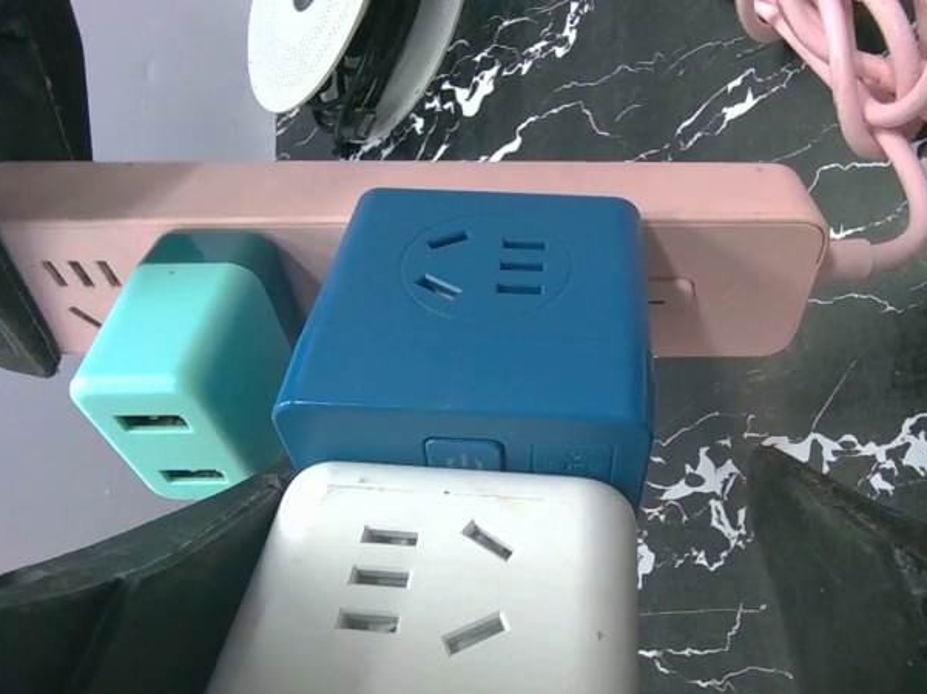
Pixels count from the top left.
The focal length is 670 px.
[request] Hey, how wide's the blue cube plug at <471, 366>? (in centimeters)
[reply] 5.6
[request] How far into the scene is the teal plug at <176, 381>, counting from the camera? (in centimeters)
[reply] 11.9
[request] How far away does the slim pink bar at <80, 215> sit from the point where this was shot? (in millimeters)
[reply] 142
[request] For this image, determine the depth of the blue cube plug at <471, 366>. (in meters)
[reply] 0.103
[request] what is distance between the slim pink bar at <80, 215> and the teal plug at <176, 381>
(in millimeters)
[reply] 55
